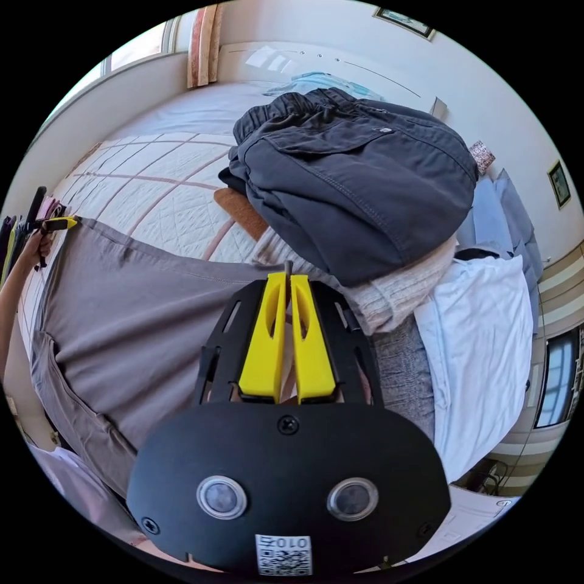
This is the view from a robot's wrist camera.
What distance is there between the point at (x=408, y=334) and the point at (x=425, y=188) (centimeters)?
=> 12.8
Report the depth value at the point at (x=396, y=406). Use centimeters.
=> 11.9
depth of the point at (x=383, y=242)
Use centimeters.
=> 10.4
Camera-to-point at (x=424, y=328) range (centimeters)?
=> 12.2
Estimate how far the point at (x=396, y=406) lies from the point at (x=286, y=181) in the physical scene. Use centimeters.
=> 21.2
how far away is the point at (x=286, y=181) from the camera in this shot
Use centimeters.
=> 11.4
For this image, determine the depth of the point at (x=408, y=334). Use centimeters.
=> 13.2
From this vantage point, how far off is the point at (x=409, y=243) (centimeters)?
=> 10.0
